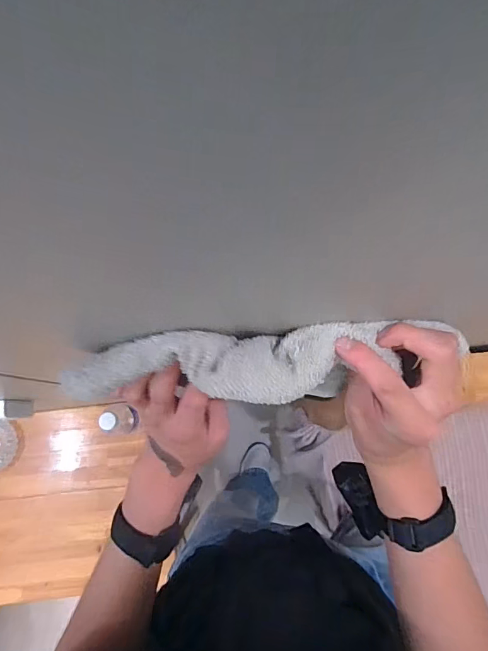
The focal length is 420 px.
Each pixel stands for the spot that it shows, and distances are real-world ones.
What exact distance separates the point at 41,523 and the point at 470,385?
0.98 metres

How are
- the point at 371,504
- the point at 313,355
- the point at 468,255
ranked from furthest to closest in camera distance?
1. the point at 468,255
2. the point at 371,504
3. the point at 313,355

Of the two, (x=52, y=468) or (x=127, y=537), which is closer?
(x=127, y=537)

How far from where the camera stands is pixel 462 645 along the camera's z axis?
12.56 inches

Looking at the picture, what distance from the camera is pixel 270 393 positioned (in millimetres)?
253

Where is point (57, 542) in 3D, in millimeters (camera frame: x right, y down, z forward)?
(-438, 508, 976)

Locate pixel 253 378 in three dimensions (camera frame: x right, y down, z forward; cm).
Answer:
(0.6, 3.2, 24.7)

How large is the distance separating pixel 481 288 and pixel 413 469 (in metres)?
0.39

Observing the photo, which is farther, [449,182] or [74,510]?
[74,510]

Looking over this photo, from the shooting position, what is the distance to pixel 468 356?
0.50m

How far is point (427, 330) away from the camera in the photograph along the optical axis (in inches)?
10.48

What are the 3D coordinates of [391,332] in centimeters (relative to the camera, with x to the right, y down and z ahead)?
(9.6, 0.4, 27.3)

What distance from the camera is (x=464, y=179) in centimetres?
60.2

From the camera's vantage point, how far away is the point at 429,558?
330 mm

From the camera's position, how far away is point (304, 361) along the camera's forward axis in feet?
0.86

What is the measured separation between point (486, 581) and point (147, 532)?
1031 mm

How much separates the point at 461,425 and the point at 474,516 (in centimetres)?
22.7

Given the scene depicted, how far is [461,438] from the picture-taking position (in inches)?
41.12

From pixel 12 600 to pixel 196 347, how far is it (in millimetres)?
1050

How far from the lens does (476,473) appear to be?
104.3 centimetres

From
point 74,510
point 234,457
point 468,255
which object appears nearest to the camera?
point 468,255

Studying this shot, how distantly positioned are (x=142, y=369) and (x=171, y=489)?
0.595 feet

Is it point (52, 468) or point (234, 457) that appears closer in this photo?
point (52, 468)
